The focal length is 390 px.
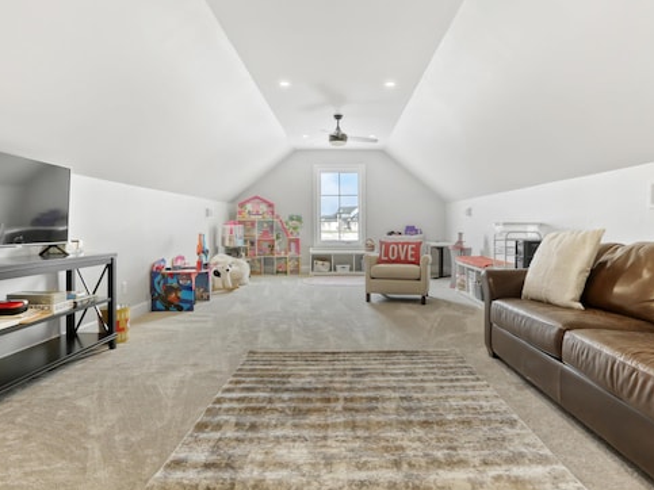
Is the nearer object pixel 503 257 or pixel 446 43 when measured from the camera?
pixel 446 43

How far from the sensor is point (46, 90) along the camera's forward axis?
8.14 feet

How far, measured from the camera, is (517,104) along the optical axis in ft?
10.7

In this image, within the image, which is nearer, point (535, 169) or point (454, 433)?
point (454, 433)

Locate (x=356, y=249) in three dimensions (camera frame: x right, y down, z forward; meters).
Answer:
(0.63, 0.09, 8.11)

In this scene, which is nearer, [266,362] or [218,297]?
[266,362]

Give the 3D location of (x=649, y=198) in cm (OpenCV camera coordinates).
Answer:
(237, -35, 276)

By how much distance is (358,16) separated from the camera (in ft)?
9.34

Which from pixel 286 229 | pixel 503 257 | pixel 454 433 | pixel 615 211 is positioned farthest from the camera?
pixel 286 229

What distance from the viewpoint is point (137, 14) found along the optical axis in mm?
2474

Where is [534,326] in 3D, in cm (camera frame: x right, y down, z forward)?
(119, 47, 219)

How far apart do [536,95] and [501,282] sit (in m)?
1.49

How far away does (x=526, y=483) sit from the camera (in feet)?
4.61

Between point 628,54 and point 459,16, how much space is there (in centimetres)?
118

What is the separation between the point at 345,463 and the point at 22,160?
278cm

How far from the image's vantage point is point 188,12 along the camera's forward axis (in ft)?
9.06

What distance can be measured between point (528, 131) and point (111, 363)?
154 inches

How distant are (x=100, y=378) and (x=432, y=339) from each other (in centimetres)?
244

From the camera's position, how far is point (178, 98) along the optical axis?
11.7 feet

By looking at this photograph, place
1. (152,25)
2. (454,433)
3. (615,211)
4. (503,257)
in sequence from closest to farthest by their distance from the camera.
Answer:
(454,433), (152,25), (615,211), (503,257)

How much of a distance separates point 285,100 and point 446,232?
15.4 ft

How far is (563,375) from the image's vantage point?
1906mm

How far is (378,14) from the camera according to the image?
9.21 feet
